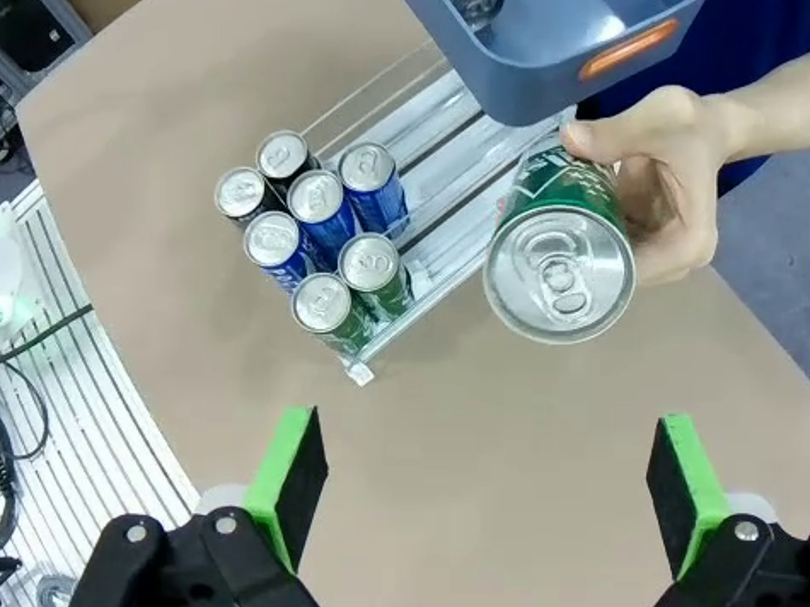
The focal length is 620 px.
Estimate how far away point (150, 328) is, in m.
0.646
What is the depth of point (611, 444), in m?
0.598
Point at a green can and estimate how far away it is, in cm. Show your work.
Position in the image: (369, 265)
Endpoints: (359, 294), (400, 255)
Size in pixels = sqrt((400 - 359)**2 + (294 - 255)**2) = 57 px
Actual size ~ 4.8 cm
Distance from the camera = focal length * actual size / size in pixels = 620 * 4.8 / 57 = 52.2 cm
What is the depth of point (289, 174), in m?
0.558
